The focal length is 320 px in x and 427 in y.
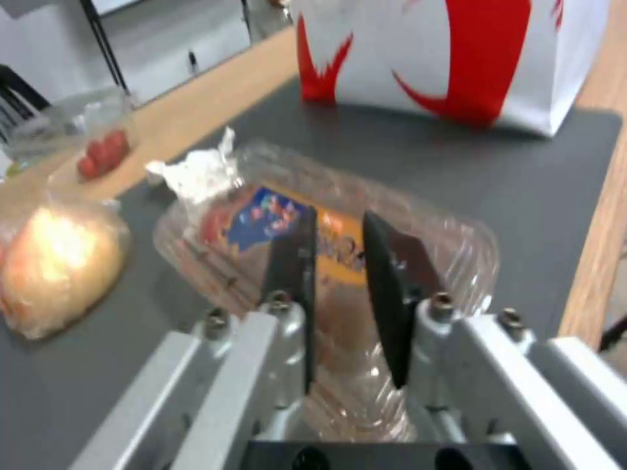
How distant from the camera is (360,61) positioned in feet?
1.026

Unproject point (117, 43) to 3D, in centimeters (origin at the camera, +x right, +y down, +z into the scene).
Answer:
(-147.2, -110.0, 240.7)

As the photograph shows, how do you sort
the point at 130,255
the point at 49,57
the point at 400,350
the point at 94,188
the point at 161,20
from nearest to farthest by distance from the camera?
1. the point at 400,350
2. the point at 130,255
3. the point at 94,188
4. the point at 49,57
5. the point at 161,20

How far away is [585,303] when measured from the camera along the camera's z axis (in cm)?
16.6

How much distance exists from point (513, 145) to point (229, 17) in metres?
3.245

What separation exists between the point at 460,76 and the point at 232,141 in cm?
25.6

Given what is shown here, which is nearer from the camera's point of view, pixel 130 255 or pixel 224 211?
pixel 224 211

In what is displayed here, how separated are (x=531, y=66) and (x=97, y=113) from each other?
1.566ft

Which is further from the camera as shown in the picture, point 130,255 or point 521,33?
point 130,255

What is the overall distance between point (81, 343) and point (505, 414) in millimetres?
256

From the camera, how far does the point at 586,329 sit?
0.157 m

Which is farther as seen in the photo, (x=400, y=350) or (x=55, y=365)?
(x=55, y=365)

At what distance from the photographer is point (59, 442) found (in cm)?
17.5

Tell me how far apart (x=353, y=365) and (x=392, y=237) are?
6.1 cm

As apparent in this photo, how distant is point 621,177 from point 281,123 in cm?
32.1

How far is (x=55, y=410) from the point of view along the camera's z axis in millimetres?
189

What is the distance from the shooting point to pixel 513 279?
18.3 centimetres

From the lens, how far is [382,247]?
116mm

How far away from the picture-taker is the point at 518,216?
0.213 metres

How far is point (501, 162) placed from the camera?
0.255 m

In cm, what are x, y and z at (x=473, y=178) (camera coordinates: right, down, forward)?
(12.8, -3.4, 24.9)

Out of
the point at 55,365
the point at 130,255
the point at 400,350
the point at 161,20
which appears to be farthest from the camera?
the point at 161,20

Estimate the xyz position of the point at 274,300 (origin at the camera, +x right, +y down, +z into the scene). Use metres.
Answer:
(-0.011, 0.014, 0.093)
